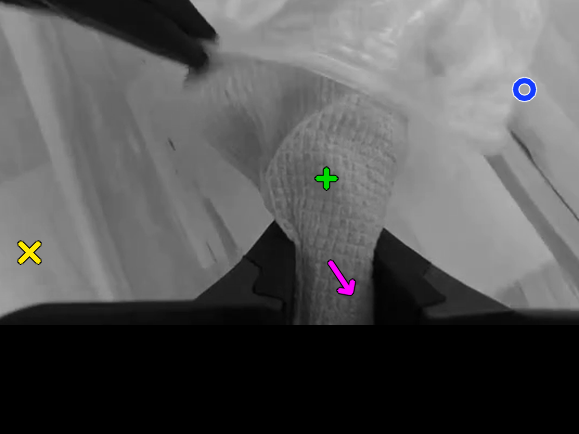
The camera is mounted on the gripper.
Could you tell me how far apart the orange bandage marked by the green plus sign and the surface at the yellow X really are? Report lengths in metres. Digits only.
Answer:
0.151
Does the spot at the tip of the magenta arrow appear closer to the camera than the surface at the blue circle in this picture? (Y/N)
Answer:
Y
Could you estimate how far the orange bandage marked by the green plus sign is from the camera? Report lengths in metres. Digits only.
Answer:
0.079
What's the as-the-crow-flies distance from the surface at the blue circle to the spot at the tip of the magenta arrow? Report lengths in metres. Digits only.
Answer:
0.144
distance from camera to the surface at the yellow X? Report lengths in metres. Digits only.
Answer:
0.156
